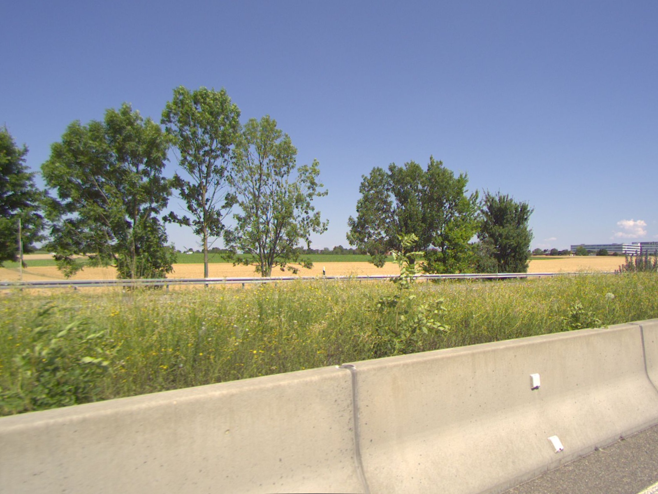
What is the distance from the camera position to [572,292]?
6283mm

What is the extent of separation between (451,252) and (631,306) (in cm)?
2996

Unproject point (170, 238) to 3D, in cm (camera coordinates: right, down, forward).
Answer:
(-934, -46, 2348)

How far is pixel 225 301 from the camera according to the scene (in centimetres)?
312

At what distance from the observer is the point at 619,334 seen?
3.95 meters

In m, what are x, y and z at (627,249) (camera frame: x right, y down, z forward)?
(6.90, 0.06, 9.58)

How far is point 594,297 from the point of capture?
5.17 m

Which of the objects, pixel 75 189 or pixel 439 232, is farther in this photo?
pixel 439 232

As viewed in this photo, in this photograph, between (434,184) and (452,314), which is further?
(434,184)

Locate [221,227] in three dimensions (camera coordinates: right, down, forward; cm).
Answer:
(-688, -119, 2563)

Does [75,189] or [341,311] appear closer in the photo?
[341,311]

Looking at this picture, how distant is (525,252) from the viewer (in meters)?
39.6

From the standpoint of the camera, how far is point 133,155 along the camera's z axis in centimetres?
2351

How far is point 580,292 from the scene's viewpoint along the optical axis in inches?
208

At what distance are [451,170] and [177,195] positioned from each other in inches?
841

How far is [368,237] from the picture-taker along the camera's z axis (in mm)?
33567

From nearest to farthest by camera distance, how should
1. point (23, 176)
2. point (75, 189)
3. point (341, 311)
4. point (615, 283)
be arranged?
point (341, 311), point (615, 283), point (23, 176), point (75, 189)

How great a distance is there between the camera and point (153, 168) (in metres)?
22.7

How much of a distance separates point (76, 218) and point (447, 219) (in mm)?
27092

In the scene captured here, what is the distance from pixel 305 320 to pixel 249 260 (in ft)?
75.6

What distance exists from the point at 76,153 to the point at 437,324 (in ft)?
75.6

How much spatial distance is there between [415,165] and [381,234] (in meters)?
5.89

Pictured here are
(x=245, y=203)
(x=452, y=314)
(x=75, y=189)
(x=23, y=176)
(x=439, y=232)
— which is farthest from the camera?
(x=439, y=232)
